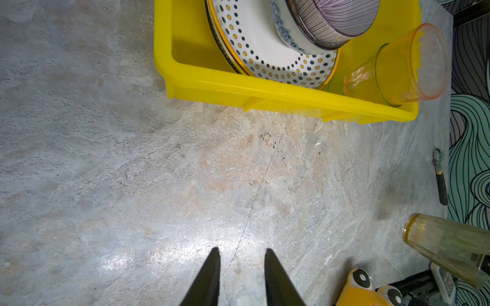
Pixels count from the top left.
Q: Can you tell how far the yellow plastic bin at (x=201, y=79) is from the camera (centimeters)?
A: 13.5 cm, roughly.
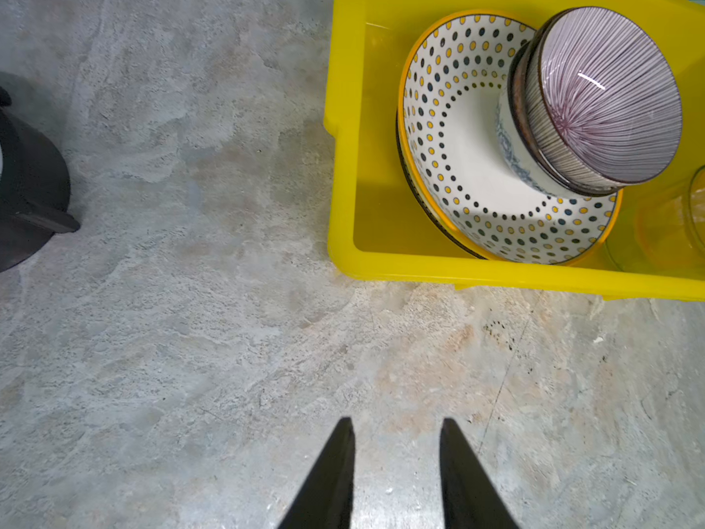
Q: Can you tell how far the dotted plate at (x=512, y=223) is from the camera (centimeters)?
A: 26.9 cm, roughly.
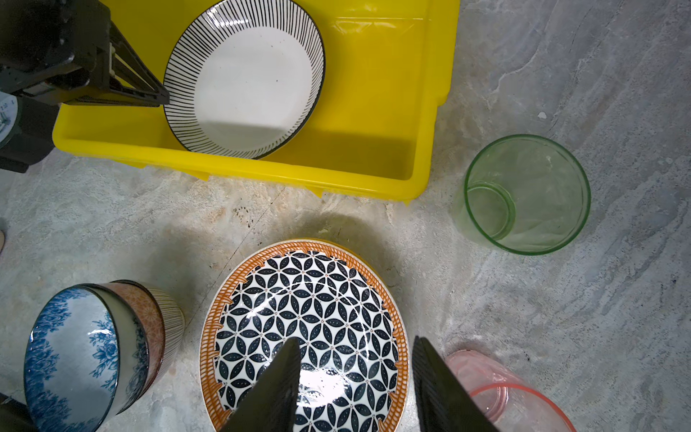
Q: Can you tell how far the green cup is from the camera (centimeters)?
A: 24.6 cm, roughly.
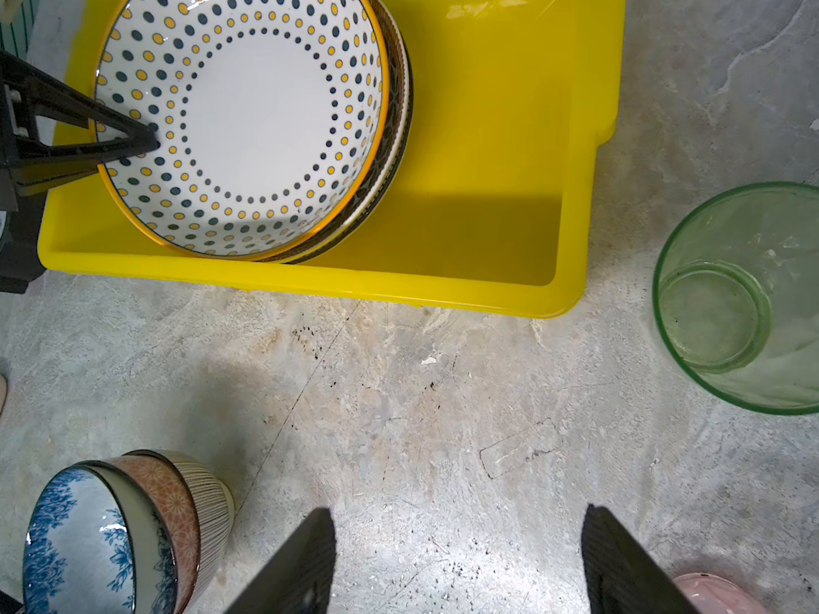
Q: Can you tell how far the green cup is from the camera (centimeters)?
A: 21.5 cm, roughly.
